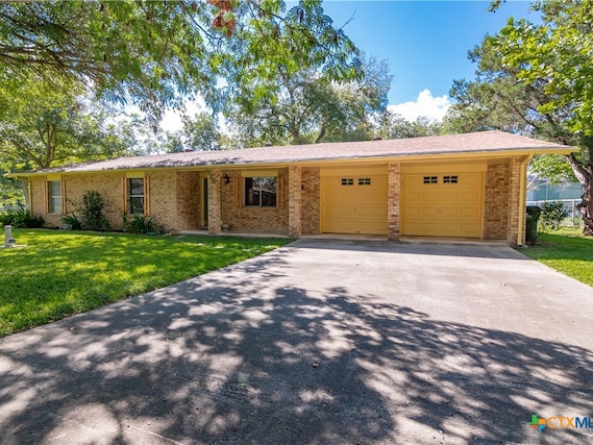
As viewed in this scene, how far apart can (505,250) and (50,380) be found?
31.4 feet

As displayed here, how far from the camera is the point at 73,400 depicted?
7.27ft

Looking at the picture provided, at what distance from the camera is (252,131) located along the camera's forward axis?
26.2m

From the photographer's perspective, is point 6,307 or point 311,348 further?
point 6,307

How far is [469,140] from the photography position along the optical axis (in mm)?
10511

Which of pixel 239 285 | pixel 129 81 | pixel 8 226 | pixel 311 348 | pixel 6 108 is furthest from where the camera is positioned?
pixel 6 108

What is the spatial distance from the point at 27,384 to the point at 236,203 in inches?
434

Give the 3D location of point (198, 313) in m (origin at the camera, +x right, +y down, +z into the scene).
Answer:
(-1.21, 1.12, 3.99)

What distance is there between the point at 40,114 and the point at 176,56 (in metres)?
17.7

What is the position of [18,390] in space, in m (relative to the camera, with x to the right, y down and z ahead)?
(-2.04, 1.23, 2.32)

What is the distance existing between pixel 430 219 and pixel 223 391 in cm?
1037

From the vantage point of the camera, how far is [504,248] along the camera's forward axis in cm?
898

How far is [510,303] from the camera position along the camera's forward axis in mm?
4462

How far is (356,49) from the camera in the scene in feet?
15.6

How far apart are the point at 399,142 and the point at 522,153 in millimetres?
4450

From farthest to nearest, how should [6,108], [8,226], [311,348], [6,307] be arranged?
[6,108] > [8,226] > [6,307] > [311,348]

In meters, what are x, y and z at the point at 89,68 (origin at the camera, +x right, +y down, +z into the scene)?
(-4.50, -3.34, 6.93)

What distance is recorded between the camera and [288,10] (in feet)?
15.1

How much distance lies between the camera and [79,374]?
2552 millimetres

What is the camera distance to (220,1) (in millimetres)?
4156

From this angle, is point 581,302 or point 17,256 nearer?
point 581,302

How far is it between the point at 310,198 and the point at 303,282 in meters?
7.12

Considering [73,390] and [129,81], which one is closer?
[73,390]
